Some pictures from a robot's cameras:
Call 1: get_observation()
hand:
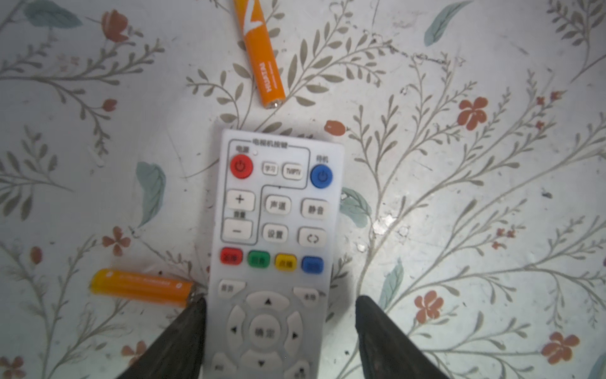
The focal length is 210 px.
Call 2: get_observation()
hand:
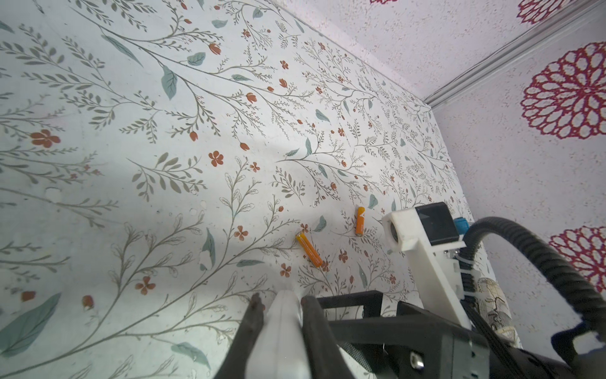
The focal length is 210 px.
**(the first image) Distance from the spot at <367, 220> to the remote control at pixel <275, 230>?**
The vector from the remote control at pixel <275, 230> to the spot at <367, 220> has a length of 1.8 in.

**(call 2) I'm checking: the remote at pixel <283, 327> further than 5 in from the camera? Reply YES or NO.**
NO

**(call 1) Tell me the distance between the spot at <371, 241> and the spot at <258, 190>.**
Measured in 3D, the distance from the spot at <371, 241> to the spot at <258, 190> is 2.4 in.

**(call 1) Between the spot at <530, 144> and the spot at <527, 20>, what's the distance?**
A straight line from the spot at <530, 144> to the spot at <527, 20> would be 2.0 in long.

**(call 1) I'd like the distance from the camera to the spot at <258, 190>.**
The range from the camera to the spot at <258, 190> is 3.2 in.

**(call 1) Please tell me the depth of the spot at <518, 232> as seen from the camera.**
The camera's distance to the spot at <518, 232> comes out to 4.0 in.

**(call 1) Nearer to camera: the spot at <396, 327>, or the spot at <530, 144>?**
Between the spot at <530, 144> and the spot at <396, 327>, the nearer to the camera turns out to be the spot at <396, 327>.

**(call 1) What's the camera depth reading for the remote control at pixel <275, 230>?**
The remote control at pixel <275, 230> has a depth from the camera of 3.2 in.

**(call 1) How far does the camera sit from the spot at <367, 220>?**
From where the picture was taken, the spot at <367, 220> is about 3.9 in away.

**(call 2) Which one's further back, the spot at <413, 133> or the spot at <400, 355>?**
Depth comparison of the spot at <413, 133> and the spot at <400, 355>: the farther is the spot at <413, 133>.

